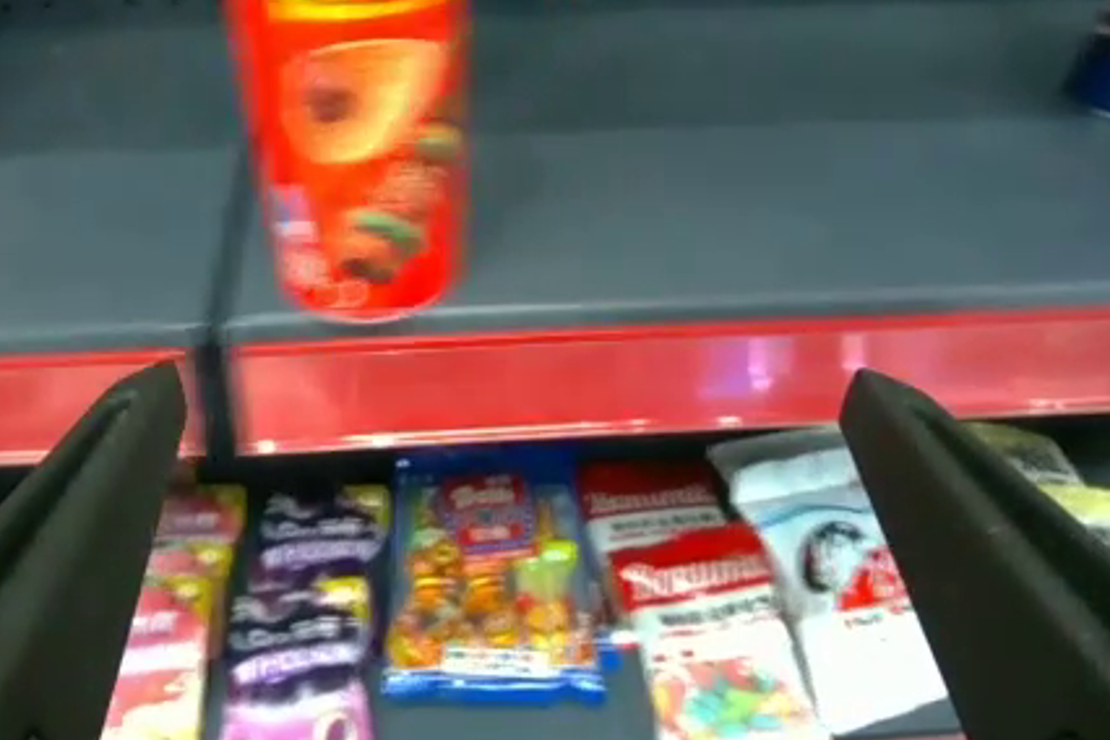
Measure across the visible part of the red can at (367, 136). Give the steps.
True span: about 6.4 cm
Endpoints: (254, 136), (462, 136)
Span in the image = 462 - 254 = 208 px
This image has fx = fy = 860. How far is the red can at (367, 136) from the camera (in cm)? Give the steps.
Distance = focal length * true span / span in the image = 860 * 6.4 / 208 = 26.5 cm
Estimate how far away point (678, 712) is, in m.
0.614
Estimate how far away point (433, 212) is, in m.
0.277
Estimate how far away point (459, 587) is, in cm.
65.3
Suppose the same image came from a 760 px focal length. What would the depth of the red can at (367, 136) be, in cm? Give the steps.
Distance = focal length * true span / span in the image = 760 * 6.4 / 208 = 23.4 cm
